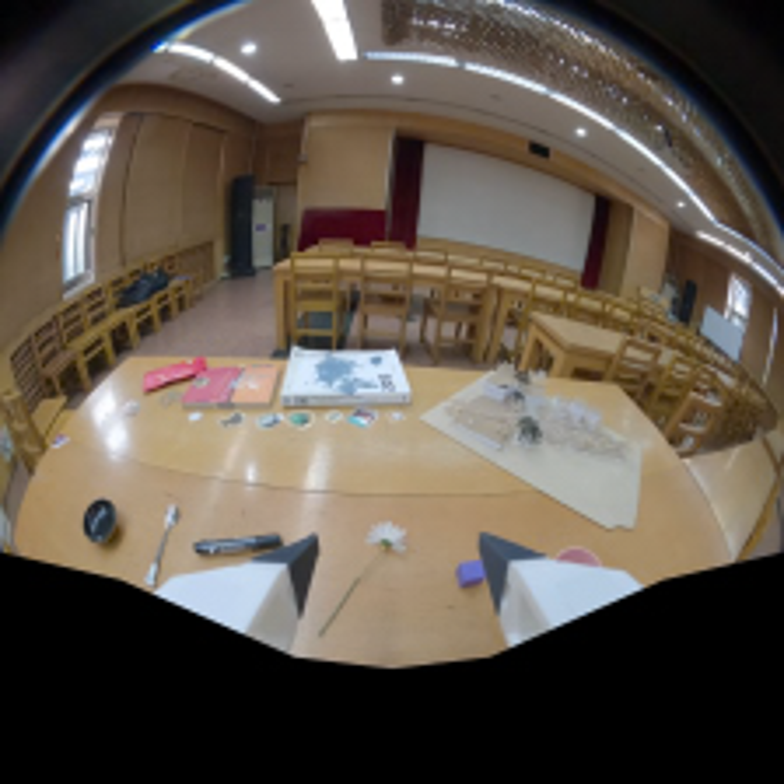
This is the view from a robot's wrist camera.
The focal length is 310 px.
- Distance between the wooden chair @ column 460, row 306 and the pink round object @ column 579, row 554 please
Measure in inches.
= 97.1
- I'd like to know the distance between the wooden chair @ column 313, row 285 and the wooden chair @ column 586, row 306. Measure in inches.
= 91.2
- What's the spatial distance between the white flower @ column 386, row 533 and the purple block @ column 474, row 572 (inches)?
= 5.5
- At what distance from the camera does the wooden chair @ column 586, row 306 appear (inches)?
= 88.5
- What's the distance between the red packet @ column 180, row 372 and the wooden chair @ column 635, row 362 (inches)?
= 75.7
